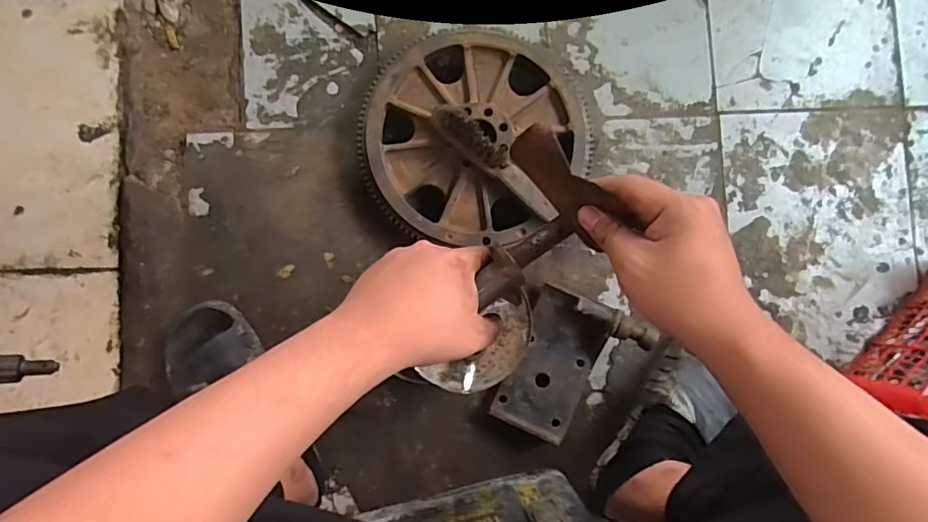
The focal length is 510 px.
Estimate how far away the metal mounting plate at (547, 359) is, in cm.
71.5
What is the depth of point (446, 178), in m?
0.696
